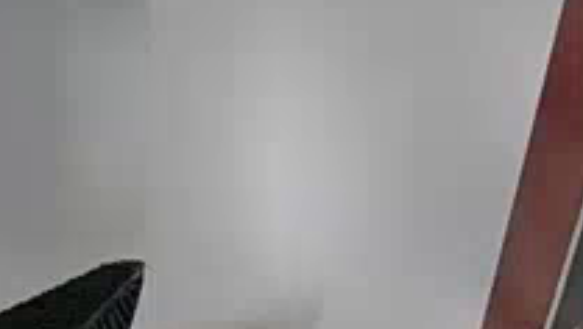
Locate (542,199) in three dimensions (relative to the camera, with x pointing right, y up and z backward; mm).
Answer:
(1159, -164, -2673)

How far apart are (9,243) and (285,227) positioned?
0.14 meters

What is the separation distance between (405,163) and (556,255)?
3045 millimetres

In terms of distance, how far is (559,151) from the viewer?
258.4cm

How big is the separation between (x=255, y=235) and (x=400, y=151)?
114 millimetres

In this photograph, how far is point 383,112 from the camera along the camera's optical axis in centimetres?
36.5

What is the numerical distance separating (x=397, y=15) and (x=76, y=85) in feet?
0.58

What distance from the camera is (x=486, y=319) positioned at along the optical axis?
2.82 meters

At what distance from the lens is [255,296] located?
36.4cm

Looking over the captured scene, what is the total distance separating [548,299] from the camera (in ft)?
10.86

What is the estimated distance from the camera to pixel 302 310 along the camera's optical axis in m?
0.40

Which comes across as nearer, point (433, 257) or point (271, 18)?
point (271, 18)

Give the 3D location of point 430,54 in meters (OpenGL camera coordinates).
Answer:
(0.089, 0.070, -0.370)

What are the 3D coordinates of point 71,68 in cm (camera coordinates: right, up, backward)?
(-8.1, 3.7, -23.8)

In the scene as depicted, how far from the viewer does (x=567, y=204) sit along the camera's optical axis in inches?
114.67

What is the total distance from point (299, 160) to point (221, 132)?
5.8 centimetres

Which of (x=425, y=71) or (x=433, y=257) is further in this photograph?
(x=433, y=257)

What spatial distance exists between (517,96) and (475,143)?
56 millimetres

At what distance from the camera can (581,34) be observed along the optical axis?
2256 millimetres

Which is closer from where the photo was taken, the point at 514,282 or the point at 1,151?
the point at 1,151

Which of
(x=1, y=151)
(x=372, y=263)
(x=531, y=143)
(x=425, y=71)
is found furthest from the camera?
(x=531, y=143)

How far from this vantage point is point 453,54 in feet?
1.26

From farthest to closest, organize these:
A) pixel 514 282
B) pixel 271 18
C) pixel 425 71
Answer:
pixel 514 282 > pixel 425 71 > pixel 271 18
